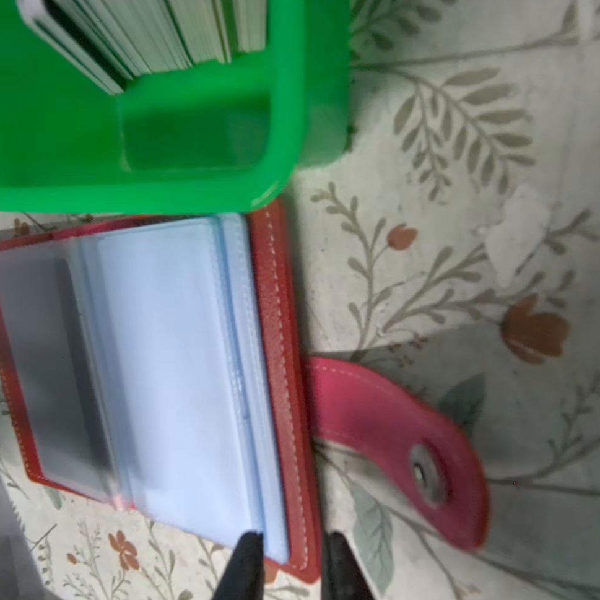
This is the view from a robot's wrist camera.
Would someone who claims the green tray at pixel (200, 141) lies right of the image centre be mistaken? yes
Starting from the middle of the photo, should the arm slide right or left to touch the green tray at pixel (200, 141)? left
